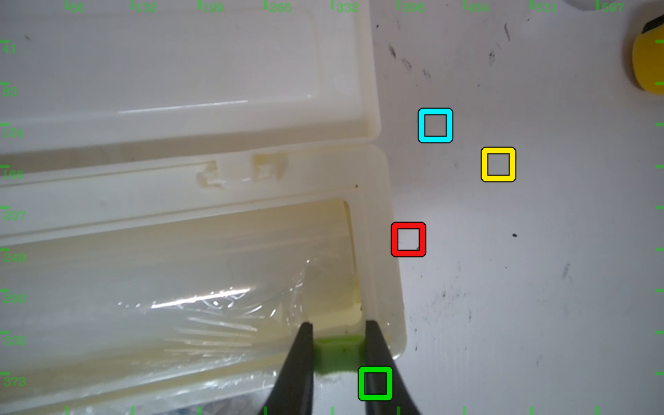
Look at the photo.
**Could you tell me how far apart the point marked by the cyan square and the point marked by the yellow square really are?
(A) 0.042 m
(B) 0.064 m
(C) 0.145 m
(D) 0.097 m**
(B)

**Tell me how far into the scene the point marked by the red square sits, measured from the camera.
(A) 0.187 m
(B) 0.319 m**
(A)

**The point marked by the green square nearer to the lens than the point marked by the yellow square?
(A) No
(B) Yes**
(B)

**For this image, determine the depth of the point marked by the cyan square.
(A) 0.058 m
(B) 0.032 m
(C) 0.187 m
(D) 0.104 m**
(C)

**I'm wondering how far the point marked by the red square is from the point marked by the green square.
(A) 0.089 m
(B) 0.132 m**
(B)

